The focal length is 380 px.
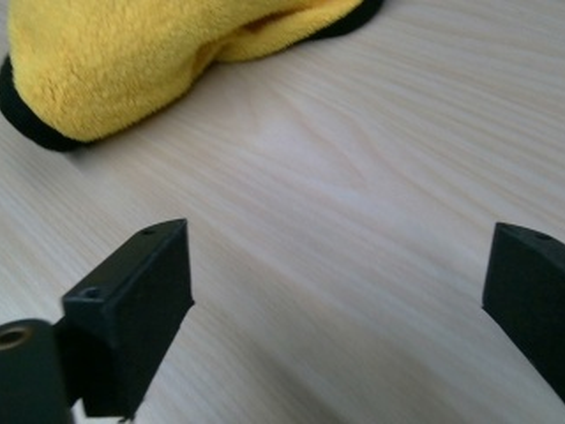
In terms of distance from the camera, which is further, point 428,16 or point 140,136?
point 428,16

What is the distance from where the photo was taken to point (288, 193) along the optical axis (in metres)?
0.158

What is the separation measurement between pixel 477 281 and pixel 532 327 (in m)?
0.057

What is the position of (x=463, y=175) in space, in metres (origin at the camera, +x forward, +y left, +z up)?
(0.156, -0.076, 0.015)

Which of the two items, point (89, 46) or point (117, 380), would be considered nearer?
point (117, 380)

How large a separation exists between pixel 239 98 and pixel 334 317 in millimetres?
116

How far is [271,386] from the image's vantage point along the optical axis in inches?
4.77

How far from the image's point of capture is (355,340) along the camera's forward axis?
0.414ft

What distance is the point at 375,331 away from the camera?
0.127 meters

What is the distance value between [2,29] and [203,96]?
14.2 cm

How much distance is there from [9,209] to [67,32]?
76 mm

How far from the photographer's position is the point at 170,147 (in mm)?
176

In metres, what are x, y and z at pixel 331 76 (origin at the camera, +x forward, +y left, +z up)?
(0.192, -0.025, 0.068)

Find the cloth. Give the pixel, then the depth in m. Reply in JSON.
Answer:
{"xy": [156, 62], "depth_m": 0.159}

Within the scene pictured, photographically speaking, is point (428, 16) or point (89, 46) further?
point (428, 16)

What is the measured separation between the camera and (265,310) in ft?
0.440

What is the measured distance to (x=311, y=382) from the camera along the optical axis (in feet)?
0.396

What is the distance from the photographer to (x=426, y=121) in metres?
0.173
